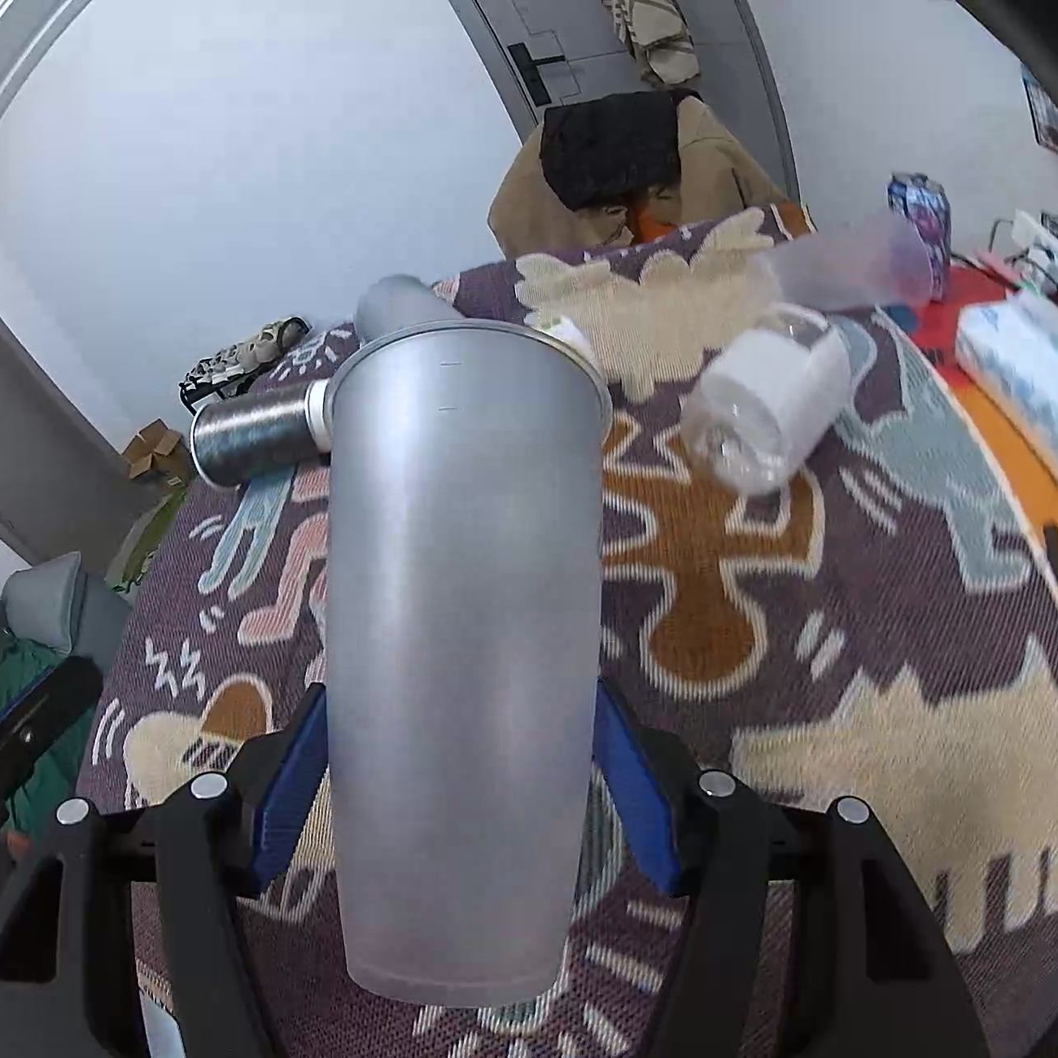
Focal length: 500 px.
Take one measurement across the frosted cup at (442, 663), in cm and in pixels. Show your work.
True size ≈ 6.0 cm
Edges: (327, 663), (597, 663)
Size in the image = 597 - 327 = 270 px
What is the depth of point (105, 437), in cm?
224.3
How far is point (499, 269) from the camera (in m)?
0.454
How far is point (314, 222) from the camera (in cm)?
144.1
